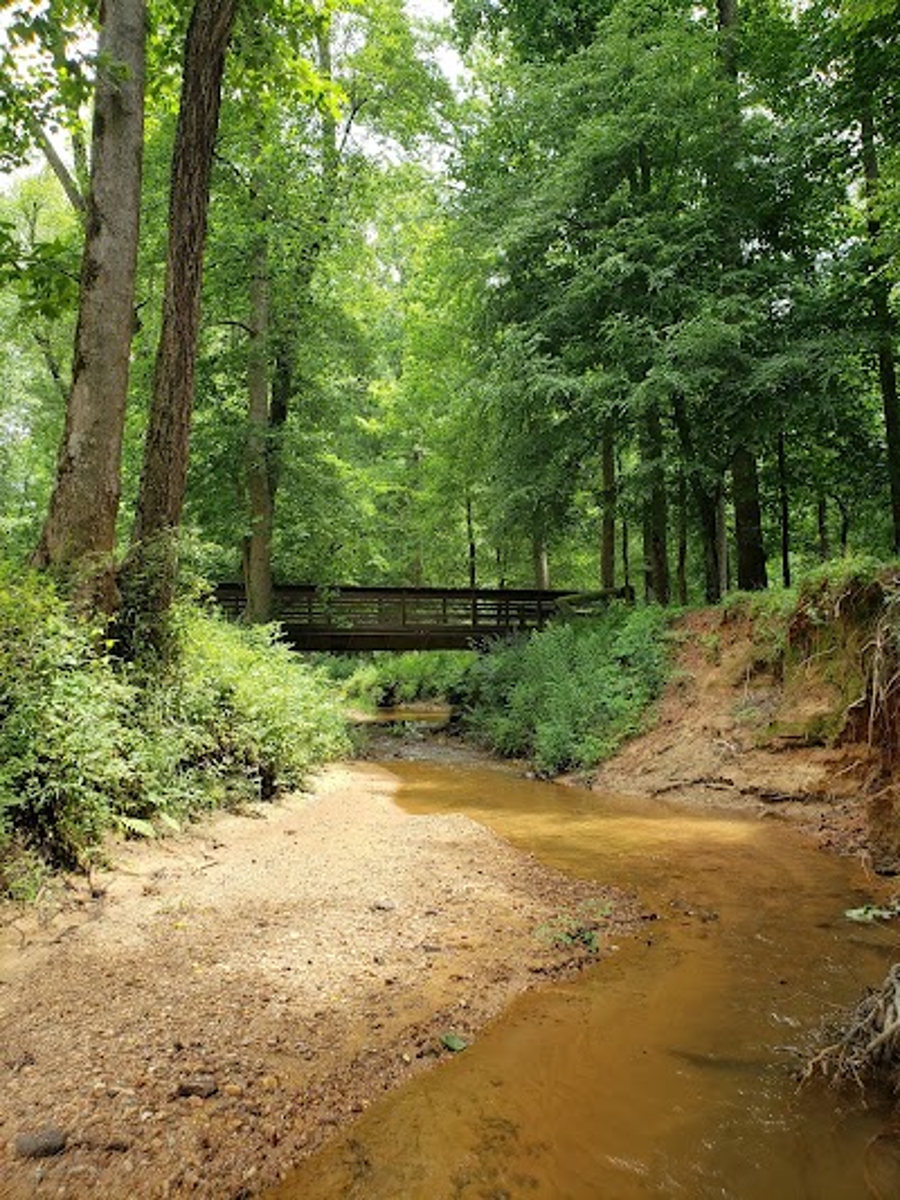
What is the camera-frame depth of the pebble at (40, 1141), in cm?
230.5
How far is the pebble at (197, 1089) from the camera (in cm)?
264.0
